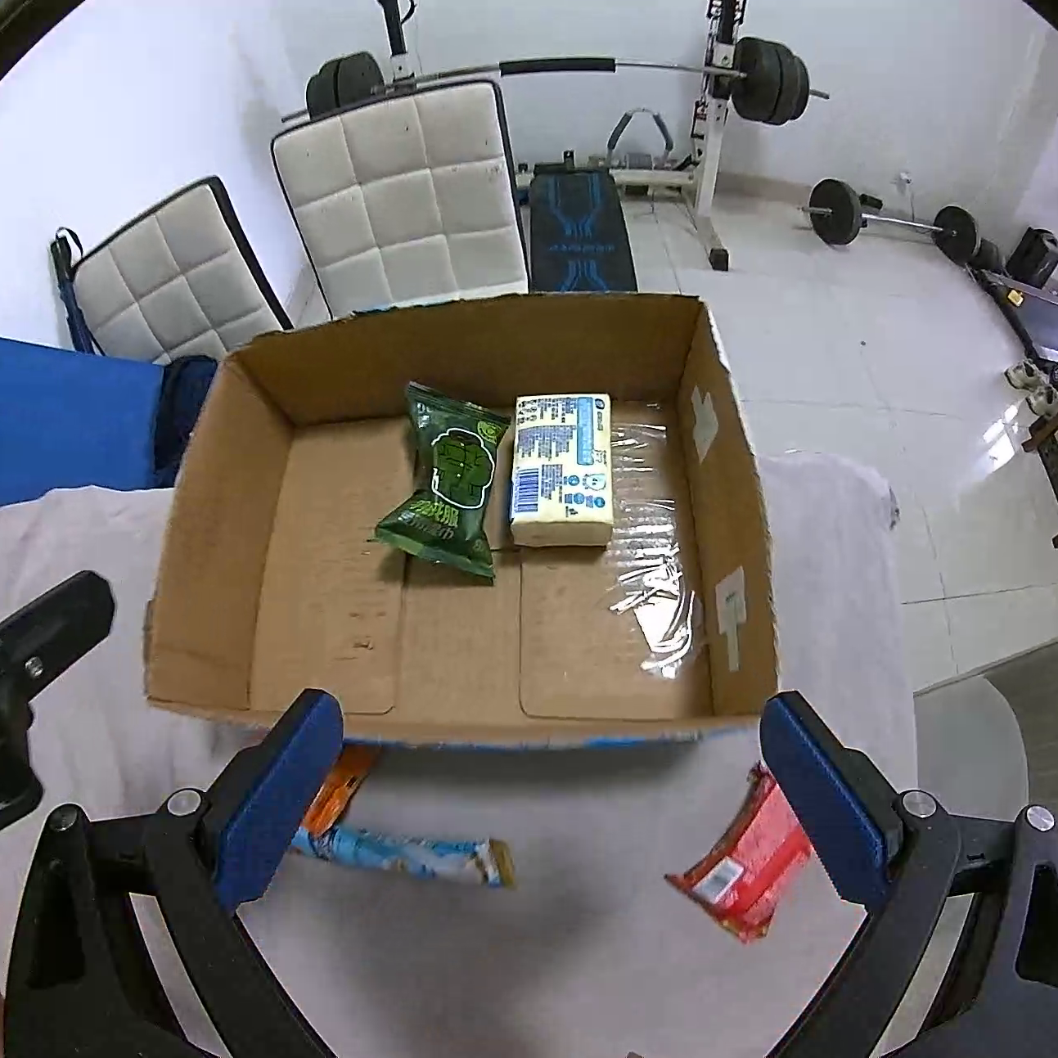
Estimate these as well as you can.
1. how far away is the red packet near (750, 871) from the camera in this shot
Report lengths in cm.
Around 26.1 cm.
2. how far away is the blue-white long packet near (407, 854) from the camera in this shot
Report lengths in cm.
Around 27.2 cm.
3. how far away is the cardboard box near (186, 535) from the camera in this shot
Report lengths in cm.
Around 27.1 cm.
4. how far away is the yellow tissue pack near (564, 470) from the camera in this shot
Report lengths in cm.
Around 31.8 cm.
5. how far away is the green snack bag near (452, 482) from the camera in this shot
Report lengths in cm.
Around 32.6 cm.
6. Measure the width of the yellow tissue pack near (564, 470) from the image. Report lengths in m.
Approximately 0.065 m.
